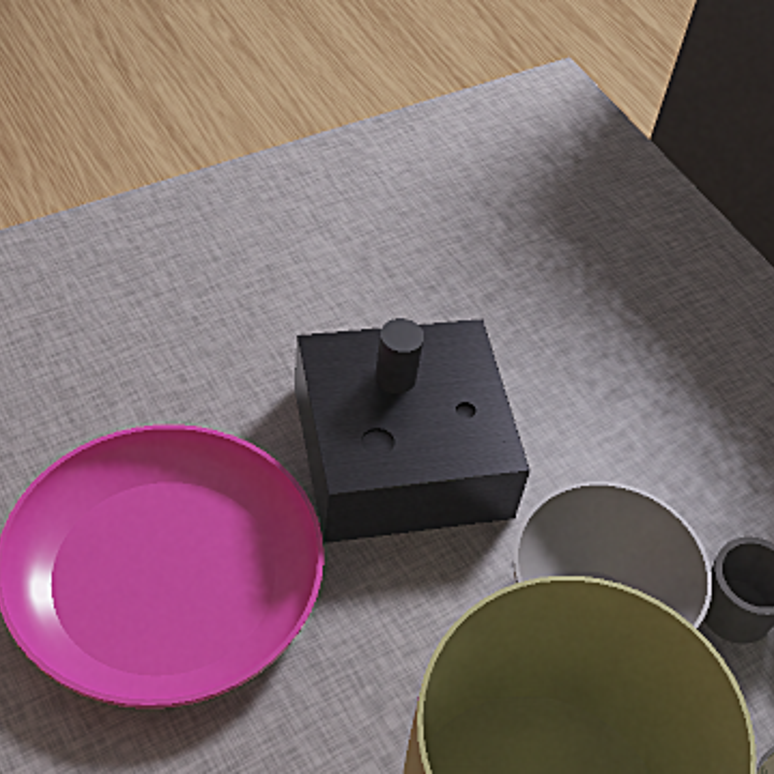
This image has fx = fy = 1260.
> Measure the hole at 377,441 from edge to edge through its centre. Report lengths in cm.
2.1 cm
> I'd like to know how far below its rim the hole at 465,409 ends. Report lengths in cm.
0.5 cm
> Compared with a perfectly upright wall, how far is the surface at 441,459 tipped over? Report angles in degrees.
90°
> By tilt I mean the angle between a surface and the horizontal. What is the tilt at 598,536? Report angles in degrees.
44°
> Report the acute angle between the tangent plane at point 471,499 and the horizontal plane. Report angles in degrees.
90°
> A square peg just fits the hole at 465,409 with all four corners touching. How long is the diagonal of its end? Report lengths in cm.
1.3 cm
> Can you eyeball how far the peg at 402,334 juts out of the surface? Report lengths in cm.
4.2 cm
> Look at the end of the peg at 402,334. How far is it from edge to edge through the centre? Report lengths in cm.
2.7 cm
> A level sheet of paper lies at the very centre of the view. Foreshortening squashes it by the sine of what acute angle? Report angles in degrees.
52°
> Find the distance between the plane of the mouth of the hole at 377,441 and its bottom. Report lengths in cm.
0.4 cm
